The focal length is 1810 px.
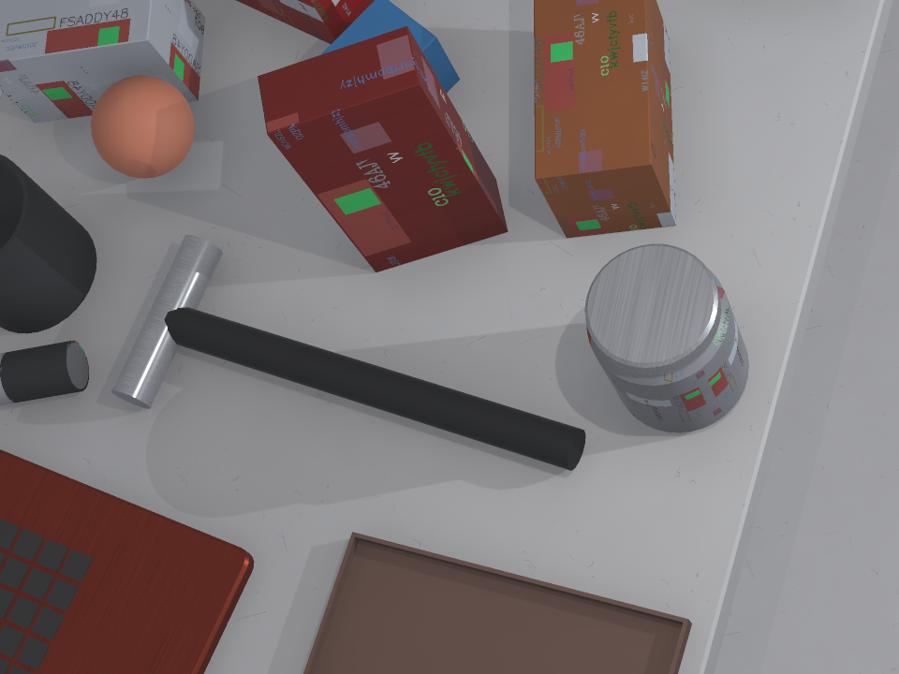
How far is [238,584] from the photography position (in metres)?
1.06

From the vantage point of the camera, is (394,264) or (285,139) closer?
(285,139)

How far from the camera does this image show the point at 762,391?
102.7 centimetres

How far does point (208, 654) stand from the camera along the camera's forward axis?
3.463ft

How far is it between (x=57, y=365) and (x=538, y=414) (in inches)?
12.08

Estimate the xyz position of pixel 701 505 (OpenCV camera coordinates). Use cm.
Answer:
(14.1, 9.4, 101.2)

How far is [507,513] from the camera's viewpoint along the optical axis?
1.04m

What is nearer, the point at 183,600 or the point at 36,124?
the point at 183,600

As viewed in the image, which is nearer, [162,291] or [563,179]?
[563,179]

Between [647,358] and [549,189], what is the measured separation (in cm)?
14.4

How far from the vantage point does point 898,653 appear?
1787 mm

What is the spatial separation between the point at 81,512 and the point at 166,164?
0.23 metres

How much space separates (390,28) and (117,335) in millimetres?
263

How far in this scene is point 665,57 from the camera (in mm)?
1107

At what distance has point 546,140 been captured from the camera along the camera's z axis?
40.74 inches

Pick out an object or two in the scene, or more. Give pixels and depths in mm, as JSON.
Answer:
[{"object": "jar", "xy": [667, 338], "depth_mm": 944}, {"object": "hammer", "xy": [319, 369], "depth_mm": 1085}]

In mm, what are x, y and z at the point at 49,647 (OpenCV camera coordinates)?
(-239, 185, 1082)

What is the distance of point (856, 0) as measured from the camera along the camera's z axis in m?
1.10
